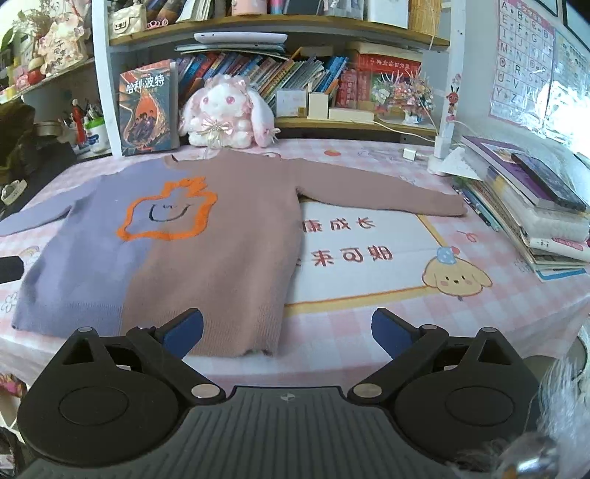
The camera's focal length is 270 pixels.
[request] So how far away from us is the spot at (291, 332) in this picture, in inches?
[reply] ~9.2 in.
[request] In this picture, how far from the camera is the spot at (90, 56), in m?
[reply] ~0.496 m.
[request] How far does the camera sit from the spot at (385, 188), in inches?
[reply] ~17.1 in.
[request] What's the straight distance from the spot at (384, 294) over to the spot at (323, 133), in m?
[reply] ~0.544 m.
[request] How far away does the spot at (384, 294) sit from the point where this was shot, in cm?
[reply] ~26.7 cm.
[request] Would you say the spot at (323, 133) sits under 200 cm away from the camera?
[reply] Yes.
